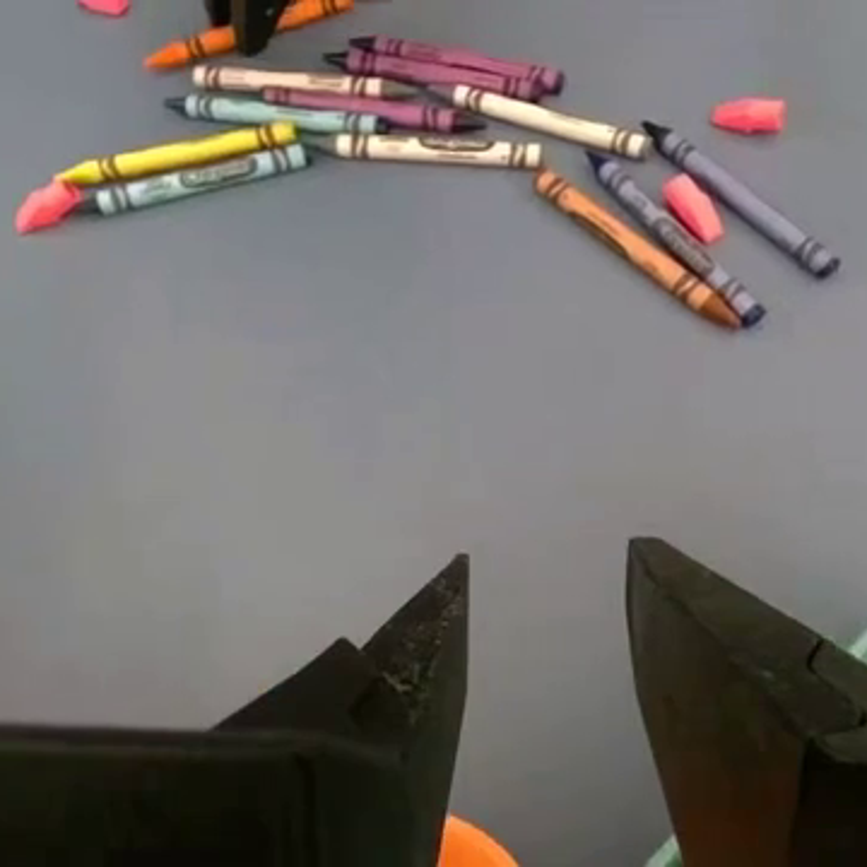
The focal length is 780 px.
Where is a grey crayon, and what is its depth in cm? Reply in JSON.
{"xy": [817, 261], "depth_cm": 26.5}
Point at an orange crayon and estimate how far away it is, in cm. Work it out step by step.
Location: (629, 244)
Edge pixels: (538, 175), (738, 326)
Size in pixels = sqrt((738 - 538)^2 + (326 - 175)^2) = 251 px
Physical size ≈ 9.0 cm
Depth = focal length * physical size / size in pixels = 780 * 9.0 / 251 = 28.0 cm
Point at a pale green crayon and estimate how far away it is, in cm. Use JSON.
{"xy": [201, 107], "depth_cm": 30.8}
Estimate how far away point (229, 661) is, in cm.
21.8
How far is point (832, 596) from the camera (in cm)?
22.1
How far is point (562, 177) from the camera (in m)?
0.293
